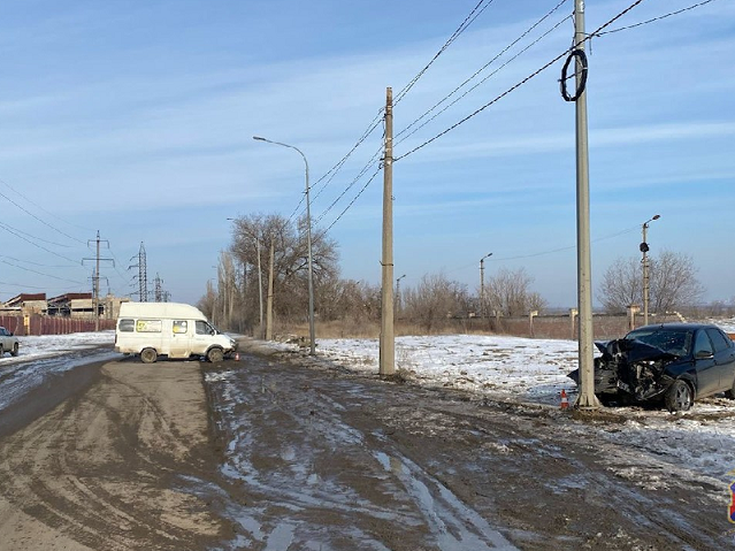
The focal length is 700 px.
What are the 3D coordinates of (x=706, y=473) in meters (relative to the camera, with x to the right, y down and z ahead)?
(3.81, 2.22, 7.83)

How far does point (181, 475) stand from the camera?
326 inches

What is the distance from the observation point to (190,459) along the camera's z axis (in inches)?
365

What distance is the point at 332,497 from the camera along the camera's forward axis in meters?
7.18

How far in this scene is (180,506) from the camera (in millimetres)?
6860

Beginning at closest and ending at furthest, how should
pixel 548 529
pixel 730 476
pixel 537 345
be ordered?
pixel 548 529, pixel 730 476, pixel 537 345

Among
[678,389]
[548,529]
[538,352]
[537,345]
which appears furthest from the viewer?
[537,345]

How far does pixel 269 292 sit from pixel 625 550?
51781 millimetres

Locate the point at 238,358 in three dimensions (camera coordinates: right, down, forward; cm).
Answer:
(-577, 371, 3122)

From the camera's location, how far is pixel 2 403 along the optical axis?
53.2 ft

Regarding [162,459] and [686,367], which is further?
[686,367]

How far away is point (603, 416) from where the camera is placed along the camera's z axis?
1182 centimetres

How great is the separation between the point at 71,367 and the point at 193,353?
201 inches

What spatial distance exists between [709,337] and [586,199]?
145 inches

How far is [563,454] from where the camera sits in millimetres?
9106

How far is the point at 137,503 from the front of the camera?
6.98 m

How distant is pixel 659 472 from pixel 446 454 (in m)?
2.64

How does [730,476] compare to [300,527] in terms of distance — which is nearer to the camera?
[300,527]

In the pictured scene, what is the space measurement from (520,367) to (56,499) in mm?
17586

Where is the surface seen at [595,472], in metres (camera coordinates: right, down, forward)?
(2.63, 2.27, 8.05)

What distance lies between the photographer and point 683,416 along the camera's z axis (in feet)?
38.1

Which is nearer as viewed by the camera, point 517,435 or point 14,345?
point 517,435

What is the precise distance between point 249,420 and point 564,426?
18.4 ft
